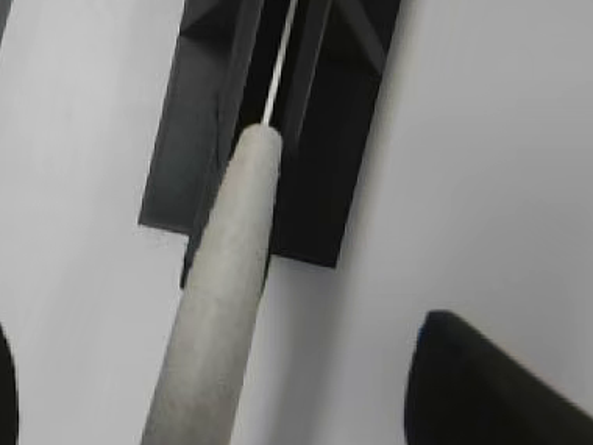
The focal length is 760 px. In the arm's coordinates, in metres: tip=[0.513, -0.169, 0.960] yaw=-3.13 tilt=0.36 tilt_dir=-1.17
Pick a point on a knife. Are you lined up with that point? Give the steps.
Knife: pixel (197, 420)
Spot straight below the gripper: (235, 327)
Error right in the image ≈ -0.007 m
Error up in the image ≈ -0.019 m
Image right, in the arm's axes = (cos(yaw), sin(yaw)) = (cos(-3.13), sin(-3.13)) = (-1.000, -0.012)
Image up, in the arm's axes = (-sin(yaw), cos(yaw)) = (0.012, -1.000)
Move = error right · image right + error up · image up = -0.007 · (-1.000, -0.012) + (-0.019) · (0.012, -1.000) = (0.007, 0.019) m
Goal = tip + move = (0.513, -0.169) + (0.007, 0.019) = (0.520, -0.150) m
Distance to move = √(0.007² + 0.019²) = 0.02025 m
Lined up (within 0.02 m)? 0.02025 ≥ 0.02, so no
